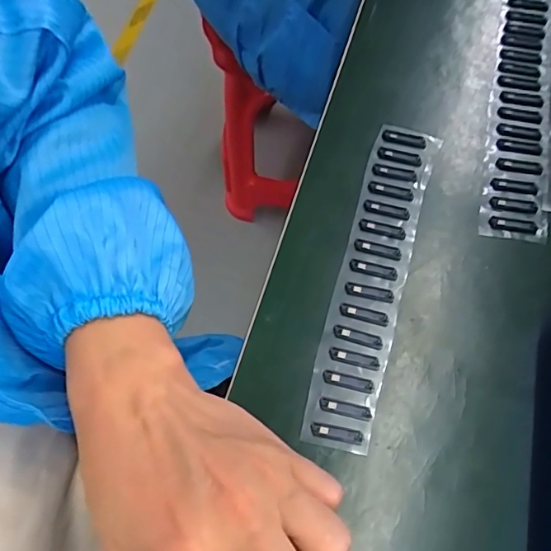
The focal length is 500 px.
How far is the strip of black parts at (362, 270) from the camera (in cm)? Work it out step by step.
Opposite edges: (407, 129), (332, 447)
Real size: about 18.6 cm
Size in the image = sqrt((407 - 332)^2 + (447 - 129)^2) = 327 px
Distance from the camera = focal length * real size / size in the image = 500 * 18.6 / 327 = 28.4 cm
